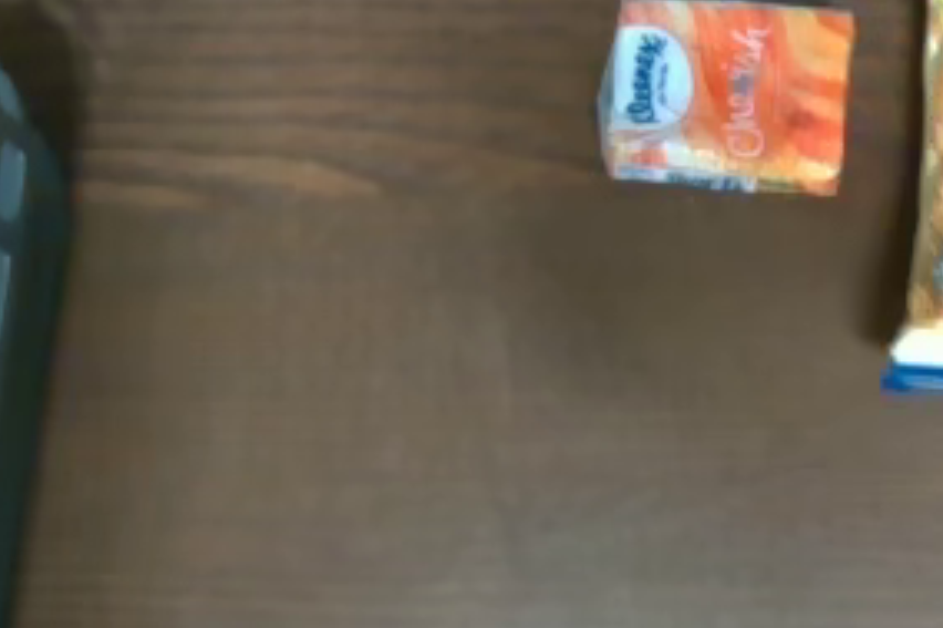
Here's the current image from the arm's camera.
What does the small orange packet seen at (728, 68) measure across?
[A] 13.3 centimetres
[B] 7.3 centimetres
B

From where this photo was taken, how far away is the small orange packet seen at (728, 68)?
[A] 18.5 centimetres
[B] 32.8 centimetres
B

